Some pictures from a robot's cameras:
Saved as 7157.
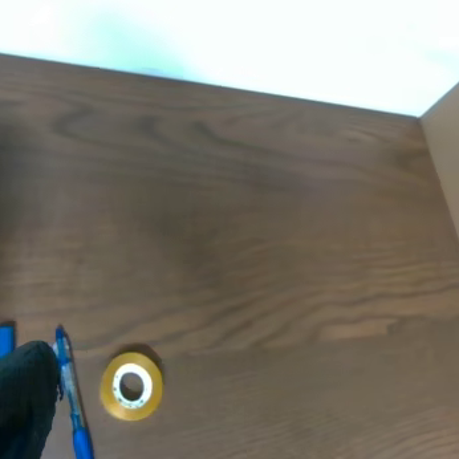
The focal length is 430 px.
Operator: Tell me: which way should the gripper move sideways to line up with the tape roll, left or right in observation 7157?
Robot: left
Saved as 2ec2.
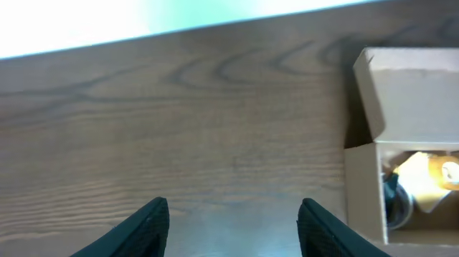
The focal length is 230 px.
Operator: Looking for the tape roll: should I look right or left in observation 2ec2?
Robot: right
